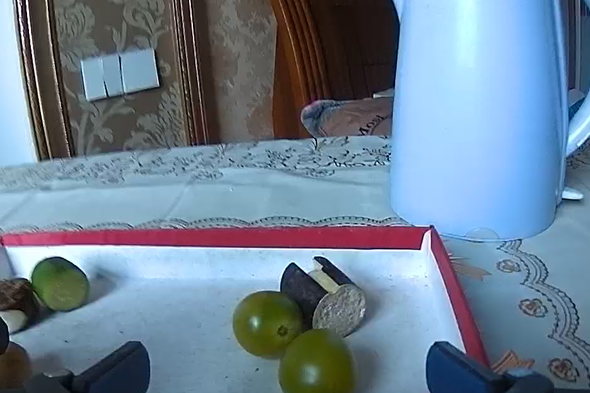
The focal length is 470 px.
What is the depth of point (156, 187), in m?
0.49
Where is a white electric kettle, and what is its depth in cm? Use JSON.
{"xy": [485, 134], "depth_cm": 31.7}
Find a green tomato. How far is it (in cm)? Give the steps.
Location: (265, 318)
Endpoints: (242, 348), (288, 297)
Size in the image = √((288 - 242)² + (348 - 297)²) = 69 px
Physical size ≈ 3.3 cm
Depth = focal length × physical size / size in the image = 470 × 3.3 / 69 = 22.5 cm
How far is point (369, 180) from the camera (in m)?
0.47
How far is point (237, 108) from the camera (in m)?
1.23
